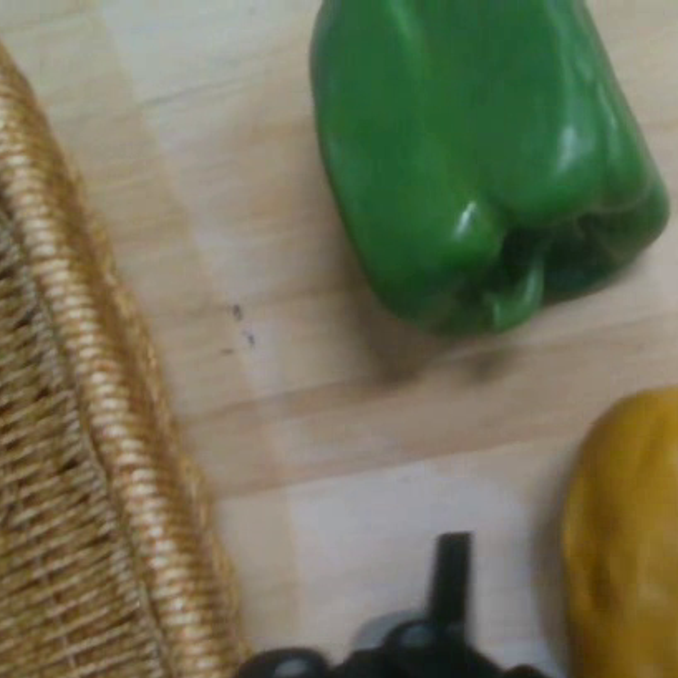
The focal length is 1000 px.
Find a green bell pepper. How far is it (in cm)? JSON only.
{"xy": [479, 151], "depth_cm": 20.0}
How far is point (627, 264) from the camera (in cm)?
24.3
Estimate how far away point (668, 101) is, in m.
0.26
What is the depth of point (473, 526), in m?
0.25
